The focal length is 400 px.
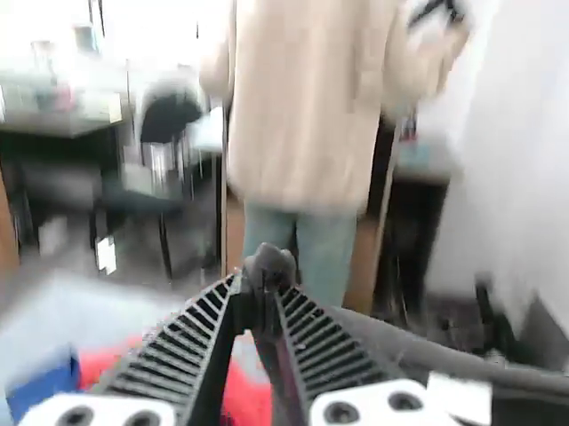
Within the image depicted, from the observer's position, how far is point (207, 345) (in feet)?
0.306

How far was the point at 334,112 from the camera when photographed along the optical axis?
0.849 m

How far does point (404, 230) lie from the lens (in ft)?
6.690

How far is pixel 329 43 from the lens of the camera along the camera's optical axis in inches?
31.28

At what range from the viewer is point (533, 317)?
129.8cm

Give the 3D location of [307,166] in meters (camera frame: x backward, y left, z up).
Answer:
(-0.886, -0.071, 0.096)

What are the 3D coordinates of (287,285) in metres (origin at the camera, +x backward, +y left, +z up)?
(-0.122, -0.004, -0.023)

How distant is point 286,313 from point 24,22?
291.8 cm

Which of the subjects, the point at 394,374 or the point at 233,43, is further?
the point at 233,43

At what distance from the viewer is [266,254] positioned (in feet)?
0.415

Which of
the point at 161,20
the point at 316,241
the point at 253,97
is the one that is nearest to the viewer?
the point at 253,97

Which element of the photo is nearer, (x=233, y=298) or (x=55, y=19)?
(x=233, y=298)

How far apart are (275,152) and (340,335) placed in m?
0.820

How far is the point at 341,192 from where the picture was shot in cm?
90.9

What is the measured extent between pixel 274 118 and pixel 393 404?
0.837 m

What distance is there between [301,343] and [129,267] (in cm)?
210.9

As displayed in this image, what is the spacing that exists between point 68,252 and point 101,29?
130.4 centimetres

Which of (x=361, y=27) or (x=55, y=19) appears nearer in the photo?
(x=361, y=27)

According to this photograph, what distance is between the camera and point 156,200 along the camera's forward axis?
6.112 ft

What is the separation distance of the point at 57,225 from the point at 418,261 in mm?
1982

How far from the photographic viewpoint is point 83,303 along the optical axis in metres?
0.756

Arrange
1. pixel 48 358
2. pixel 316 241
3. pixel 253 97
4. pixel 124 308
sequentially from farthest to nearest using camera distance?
1. pixel 316 241
2. pixel 253 97
3. pixel 124 308
4. pixel 48 358

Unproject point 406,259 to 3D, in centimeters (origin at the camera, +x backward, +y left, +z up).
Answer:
(-209.4, -68.3, -25.7)
